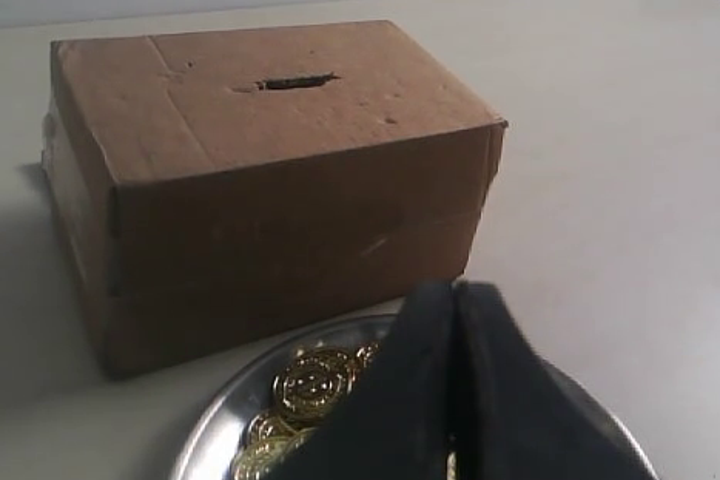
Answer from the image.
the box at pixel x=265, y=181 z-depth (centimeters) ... 32.5
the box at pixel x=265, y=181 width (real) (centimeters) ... 22.3
